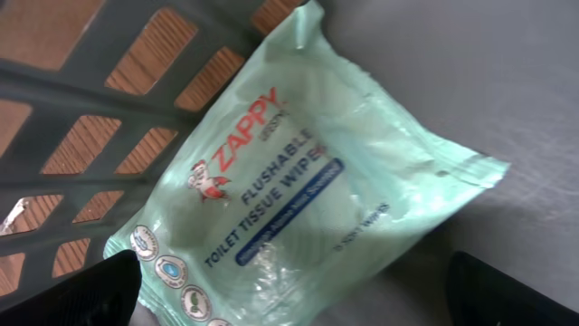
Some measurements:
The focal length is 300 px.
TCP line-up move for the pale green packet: Right 0.3 in; up 1.0 in.
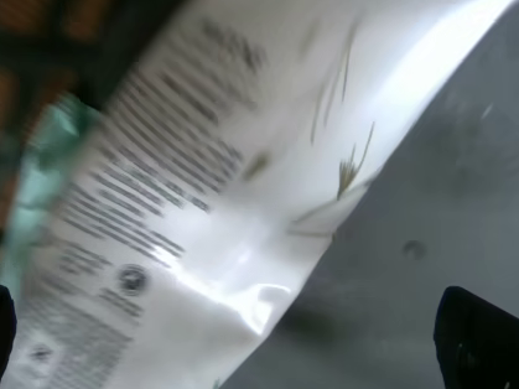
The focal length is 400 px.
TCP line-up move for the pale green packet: Left 1.8 in; up 1.2 in.
